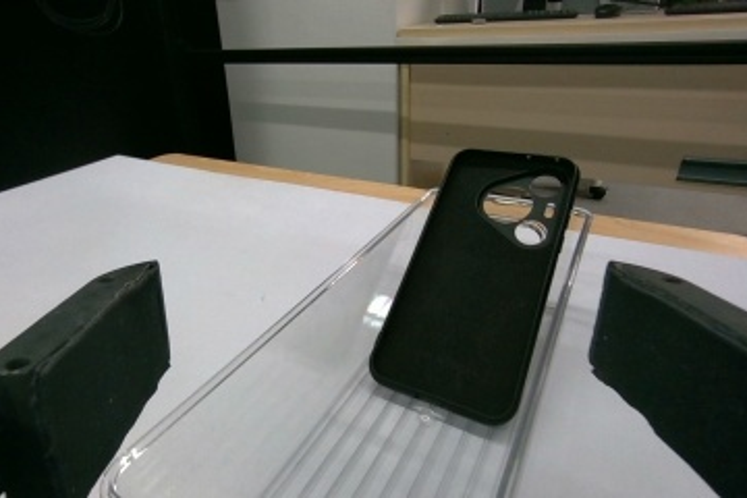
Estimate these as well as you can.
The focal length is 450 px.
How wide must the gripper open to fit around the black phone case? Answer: 7.6 centimeters wide.
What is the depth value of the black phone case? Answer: It's roughly 23.7 centimeters from the lens.
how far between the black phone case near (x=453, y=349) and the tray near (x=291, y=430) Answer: 9.3 centimeters
